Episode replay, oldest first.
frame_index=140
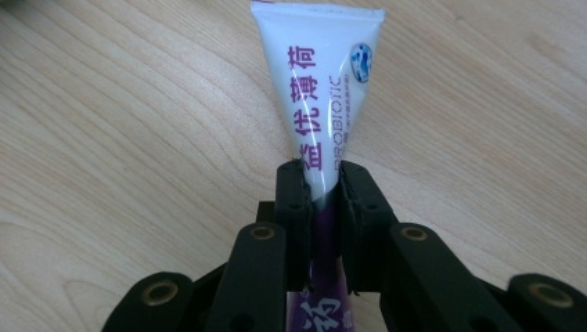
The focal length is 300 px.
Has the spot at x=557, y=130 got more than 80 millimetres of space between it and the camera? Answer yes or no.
Yes
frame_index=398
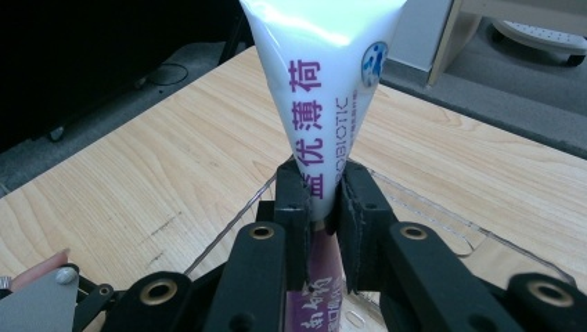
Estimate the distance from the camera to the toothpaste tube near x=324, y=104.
Seen from the camera, the toothpaste tube near x=324, y=104 lies at a depth of 76 millimetres.
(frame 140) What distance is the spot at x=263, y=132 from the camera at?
The distance from the camera to the spot at x=263, y=132 is 147 millimetres.
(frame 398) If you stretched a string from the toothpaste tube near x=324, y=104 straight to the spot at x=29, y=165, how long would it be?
The 3D distance between the toothpaste tube near x=324, y=104 and the spot at x=29, y=165 comes to 1499 millimetres.
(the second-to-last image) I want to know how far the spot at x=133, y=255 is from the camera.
The camera sees the spot at x=133, y=255 at a depth of 142 millimetres.
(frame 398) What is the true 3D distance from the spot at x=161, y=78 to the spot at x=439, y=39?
Measured in 3D, the distance from the spot at x=161, y=78 to the spot at x=439, y=39 is 1285 millimetres.
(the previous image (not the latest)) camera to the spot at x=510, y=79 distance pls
Measured from the camera, the spot at x=510, y=79 is 146 millimetres away.
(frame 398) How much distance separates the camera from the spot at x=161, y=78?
The camera sees the spot at x=161, y=78 at a depth of 1507 millimetres.
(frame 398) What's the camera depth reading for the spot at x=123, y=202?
In camera coordinates, the spot at x=123, y=202 has a depth of 266 millimetres.
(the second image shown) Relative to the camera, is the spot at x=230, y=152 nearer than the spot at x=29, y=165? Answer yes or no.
Yes
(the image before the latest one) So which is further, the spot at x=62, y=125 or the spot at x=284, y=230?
Between the spot at x=62, y=125 and the spot at x=284, y=230, the greater distance from the camera belongs to the spot at x=62, y=125.
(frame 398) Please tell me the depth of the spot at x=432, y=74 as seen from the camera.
Relative to the camera, the spot at x=432, y=74 sits at a depth of 1275 millimetres.
